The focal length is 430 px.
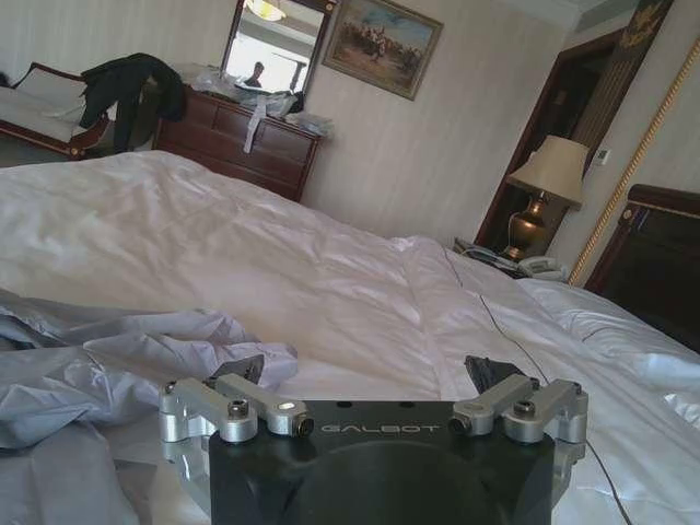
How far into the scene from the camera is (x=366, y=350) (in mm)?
756

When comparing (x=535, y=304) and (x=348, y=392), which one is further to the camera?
(x=535, y=304)

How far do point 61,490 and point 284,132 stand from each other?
3.06 metres

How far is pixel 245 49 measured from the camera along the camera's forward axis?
337.5 centimetres

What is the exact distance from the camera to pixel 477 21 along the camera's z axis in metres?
3.36

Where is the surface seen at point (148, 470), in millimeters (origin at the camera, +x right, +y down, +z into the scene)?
(-183, 192, 396)

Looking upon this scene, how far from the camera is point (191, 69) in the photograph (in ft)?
10.23

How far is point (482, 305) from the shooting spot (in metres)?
1.08

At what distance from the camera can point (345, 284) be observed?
1.03 meters

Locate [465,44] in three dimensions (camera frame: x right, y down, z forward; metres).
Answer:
(0.970, -1.773, 3.409)

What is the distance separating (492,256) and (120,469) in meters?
2.27

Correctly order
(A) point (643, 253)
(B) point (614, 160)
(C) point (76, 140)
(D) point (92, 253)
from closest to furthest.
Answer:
(D) point (92, 253) → (A) point (643, 253) → (B) point (614, 160) → (C) point (76, 140)

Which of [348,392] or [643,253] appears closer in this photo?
[348,392]

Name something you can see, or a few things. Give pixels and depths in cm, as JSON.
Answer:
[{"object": "shirt", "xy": [98, 371], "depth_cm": 38.4}]

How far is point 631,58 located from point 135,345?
2980 mm

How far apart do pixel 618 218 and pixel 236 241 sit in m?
1.81

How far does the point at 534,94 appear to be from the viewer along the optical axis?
3513 millimetres

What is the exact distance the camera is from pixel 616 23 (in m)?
2.73
